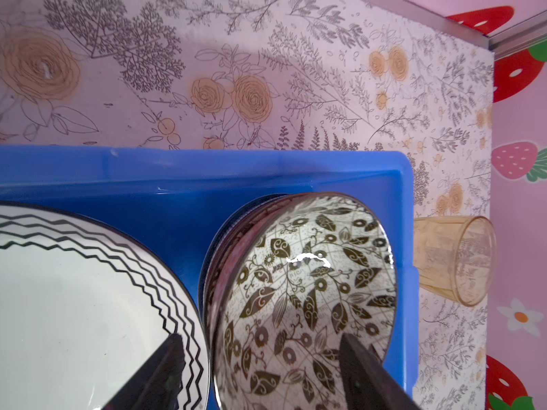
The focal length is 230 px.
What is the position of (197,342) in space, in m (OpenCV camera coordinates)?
(-0.050, 0.083, 0.143)

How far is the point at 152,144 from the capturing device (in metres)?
0.17

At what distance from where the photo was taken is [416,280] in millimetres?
174

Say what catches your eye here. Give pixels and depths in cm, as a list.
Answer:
- blue plastic bin [171,178]: 9.1 cm
- black-and-white leaf bowl [306,284]: 16.3 cm
- amber tumbler [455,259]: 21.2 cm

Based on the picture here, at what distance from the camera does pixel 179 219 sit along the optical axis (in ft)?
0.58

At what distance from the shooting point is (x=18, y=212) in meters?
0.10

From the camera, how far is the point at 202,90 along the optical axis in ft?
0.63

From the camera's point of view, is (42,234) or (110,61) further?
(110,61)

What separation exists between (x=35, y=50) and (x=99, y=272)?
0.14 m

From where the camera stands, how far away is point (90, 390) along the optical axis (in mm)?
139

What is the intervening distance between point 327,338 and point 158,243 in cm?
13.8

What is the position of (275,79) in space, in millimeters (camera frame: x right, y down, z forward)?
(1, -112, 225)

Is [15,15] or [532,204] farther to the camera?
[532,204]

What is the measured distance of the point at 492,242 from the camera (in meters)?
0.25

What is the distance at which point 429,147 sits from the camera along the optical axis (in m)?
0.35

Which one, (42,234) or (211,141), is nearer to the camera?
(42,234)

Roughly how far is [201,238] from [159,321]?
0.207ft
